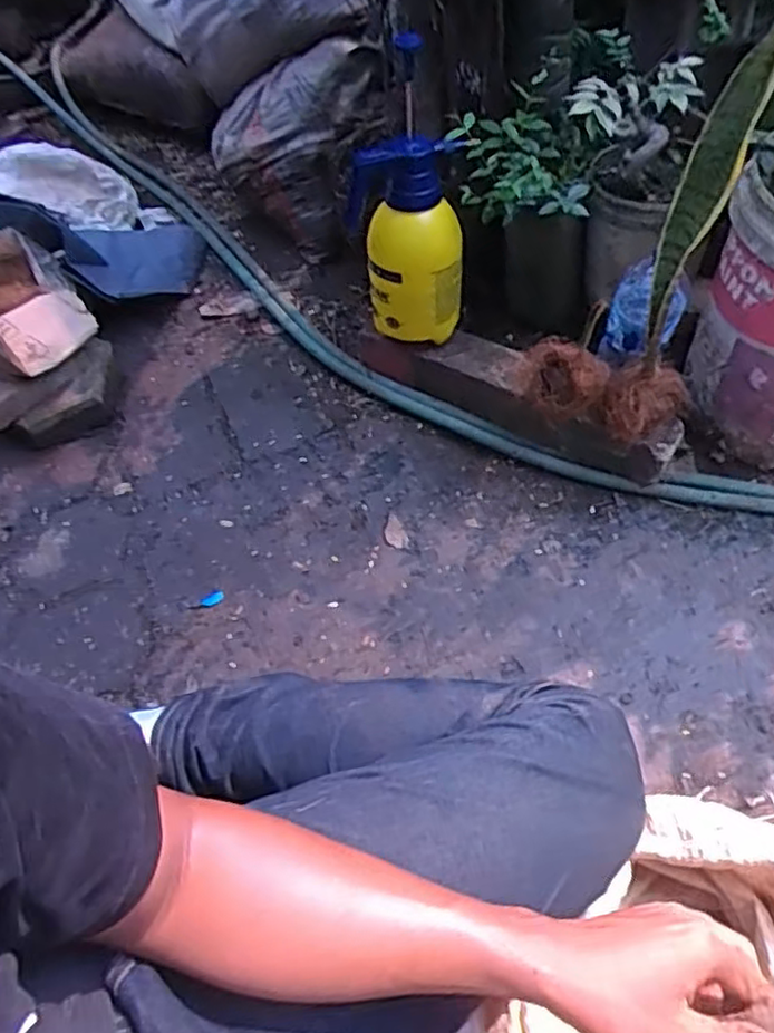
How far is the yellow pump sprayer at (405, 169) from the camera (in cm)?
98.4
